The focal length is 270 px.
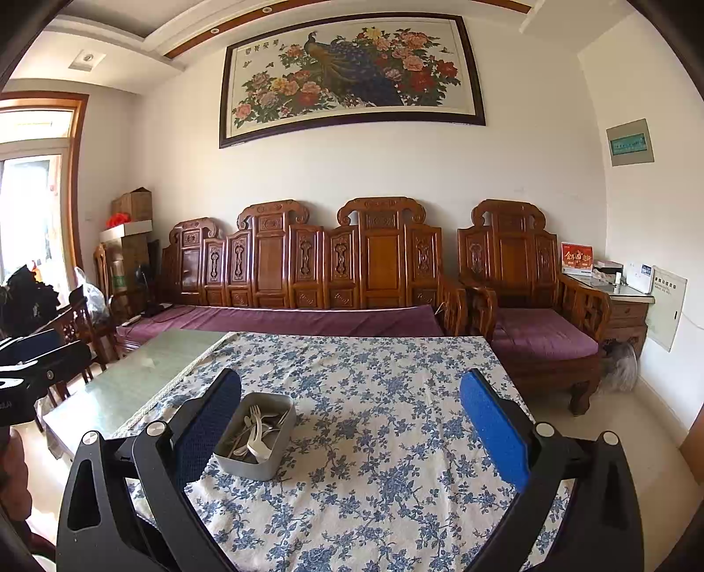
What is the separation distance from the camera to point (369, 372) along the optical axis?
745 mm

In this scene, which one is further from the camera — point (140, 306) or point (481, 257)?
point (140, 306)

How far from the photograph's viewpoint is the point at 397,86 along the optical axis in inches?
51.55

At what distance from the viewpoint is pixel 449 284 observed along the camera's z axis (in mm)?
1193

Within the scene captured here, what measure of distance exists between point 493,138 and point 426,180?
0.554m

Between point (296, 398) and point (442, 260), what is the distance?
1.198m

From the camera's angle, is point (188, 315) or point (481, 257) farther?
point (188, 315)

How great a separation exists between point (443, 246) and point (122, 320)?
2.266 metres

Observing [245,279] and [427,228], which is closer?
[427,228]

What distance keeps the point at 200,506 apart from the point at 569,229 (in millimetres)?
2196

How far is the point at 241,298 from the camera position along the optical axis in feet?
5.703

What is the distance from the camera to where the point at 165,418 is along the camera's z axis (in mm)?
518

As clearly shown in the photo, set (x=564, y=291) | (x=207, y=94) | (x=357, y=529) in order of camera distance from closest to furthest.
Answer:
(x=357, y=529) < (x=564, y=291) < (x=207, y=94)

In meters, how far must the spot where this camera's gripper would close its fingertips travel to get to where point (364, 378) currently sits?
0.621

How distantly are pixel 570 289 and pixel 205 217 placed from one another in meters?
2.502

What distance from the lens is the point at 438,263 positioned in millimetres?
1507

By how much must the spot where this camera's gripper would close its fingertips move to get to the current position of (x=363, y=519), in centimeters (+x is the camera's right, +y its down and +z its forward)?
(1.9, 31.1, 18.9)

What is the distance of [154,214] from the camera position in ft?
6.047

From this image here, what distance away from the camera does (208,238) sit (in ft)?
5.794

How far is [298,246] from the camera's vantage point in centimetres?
164.8

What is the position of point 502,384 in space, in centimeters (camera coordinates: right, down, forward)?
(40.8, 23.6, 61.9)

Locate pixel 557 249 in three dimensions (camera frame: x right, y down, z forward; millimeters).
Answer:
(1334, -308, 1353)

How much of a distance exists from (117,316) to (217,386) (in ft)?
6.834

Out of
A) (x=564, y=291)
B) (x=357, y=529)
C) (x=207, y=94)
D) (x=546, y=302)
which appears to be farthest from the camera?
(x=207, y=94)

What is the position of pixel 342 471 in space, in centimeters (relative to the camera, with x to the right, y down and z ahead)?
(-1.5, 31.9, 42.1)

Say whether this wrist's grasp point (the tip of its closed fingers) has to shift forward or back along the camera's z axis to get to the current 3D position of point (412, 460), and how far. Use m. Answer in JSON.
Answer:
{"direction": "forward", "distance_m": 0.305}

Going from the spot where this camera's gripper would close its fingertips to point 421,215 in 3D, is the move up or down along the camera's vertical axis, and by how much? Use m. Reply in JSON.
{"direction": "up", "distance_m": 0.510}
